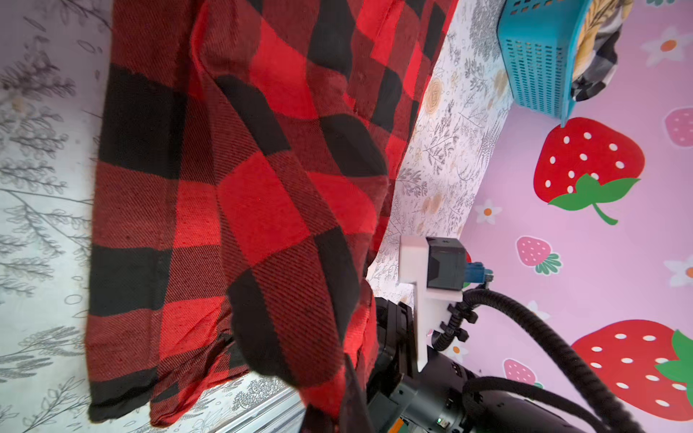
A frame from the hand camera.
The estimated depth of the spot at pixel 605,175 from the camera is 488 millimeters.
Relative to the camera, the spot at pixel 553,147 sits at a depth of 536 millimeters.
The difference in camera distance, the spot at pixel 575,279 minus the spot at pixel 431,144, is 177 millimeters.
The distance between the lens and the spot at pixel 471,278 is 196 millimeters.
